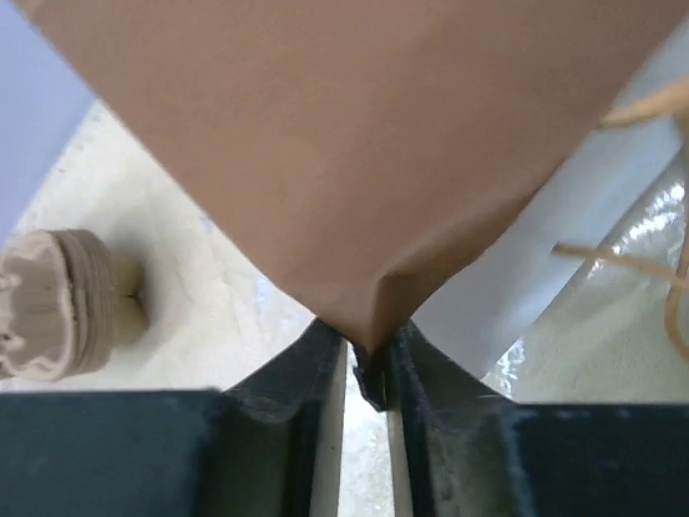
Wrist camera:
Q: Determine the distance from the spot at 465,289 to the spot at 495,102. (Unit: mm)
A: Roughly 117 mm.
Q: What is the distance between the camera and the spot at 171,354 in mm?
A: Roughly 385 mm from the viewpoint.
Q: depth from camera for the spot at 1,96
(Unit: mm)
A: It's roughly 407 mm from the lens.
Q: Can you tell how far the spot at 36,130 is from the camera in mm?
A: I'd estimate 446 mm.
